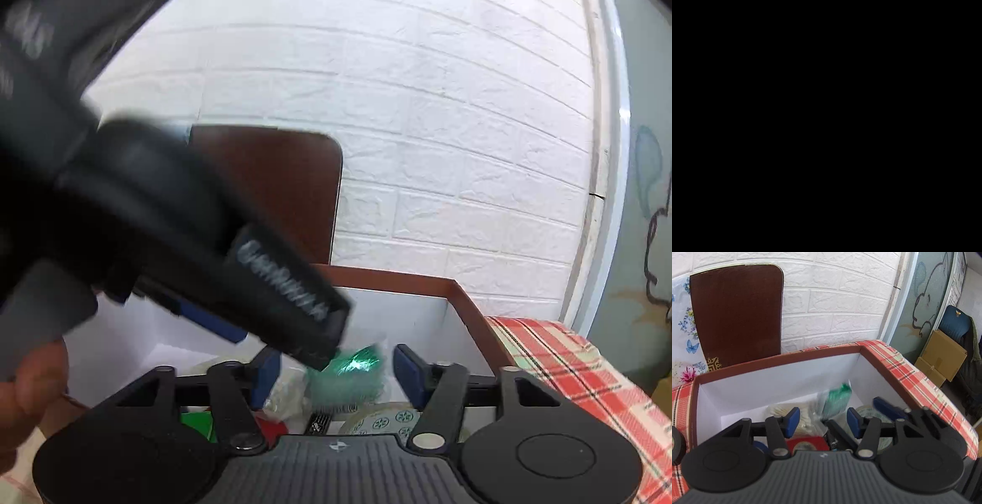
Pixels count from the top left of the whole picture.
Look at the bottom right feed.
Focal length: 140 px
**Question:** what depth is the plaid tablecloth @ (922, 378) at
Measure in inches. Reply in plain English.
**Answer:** Relative to the camera, the plaid tablecloth @ (922, 378) sits at a depth of 16.0 in.

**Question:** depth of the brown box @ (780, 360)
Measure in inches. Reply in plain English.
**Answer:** From where the picture was taken, the brown box @ (780, 360) is about 7.7 in away.

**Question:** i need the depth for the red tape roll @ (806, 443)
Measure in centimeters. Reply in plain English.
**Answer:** In camera coordinates, the red tape roll @ (806, 443) has a depth of 18.7 cm.

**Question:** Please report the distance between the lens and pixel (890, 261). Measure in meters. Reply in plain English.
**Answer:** Pixel (890, 261) lies at roughly 0.388 m from the camera.

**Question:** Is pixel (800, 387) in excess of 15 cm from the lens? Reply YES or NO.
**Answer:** YES

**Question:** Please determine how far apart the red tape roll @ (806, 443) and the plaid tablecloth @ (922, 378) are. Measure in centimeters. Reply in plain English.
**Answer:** The real-world distance between the red tape roll @ (806, 443) and the plaid tablecloth @ (922, 378) is approximately 43.1 cm.

